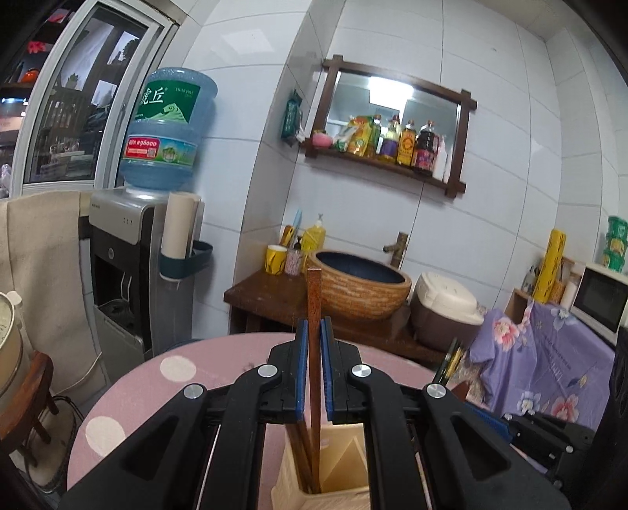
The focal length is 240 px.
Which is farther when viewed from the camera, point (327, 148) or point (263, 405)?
point (327, 148)

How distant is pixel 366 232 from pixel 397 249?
172 millimetres

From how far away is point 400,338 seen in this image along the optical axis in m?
0.682

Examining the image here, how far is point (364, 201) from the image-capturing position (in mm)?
1038

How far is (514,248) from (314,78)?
51.18 inches

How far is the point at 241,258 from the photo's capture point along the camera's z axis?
0.801 m

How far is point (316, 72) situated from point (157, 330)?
125.4 cm

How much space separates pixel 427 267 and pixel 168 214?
3.463ft

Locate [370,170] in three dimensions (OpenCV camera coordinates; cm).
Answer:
(25.0, -41.6, 100.3)

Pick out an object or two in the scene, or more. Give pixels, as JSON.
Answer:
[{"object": "brown chopstick", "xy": [314, 298]}]

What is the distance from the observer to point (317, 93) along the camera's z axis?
949 mm

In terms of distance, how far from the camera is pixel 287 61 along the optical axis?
0.592 m

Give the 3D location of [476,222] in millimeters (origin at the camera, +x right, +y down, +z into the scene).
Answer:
(776, -196, 955)

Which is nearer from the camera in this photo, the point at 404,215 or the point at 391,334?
the point at 391,334

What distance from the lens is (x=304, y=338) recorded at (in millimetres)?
101

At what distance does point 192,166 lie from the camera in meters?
0.660

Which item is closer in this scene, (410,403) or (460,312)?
(410,403)

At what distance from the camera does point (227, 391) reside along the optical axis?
2.74 inches
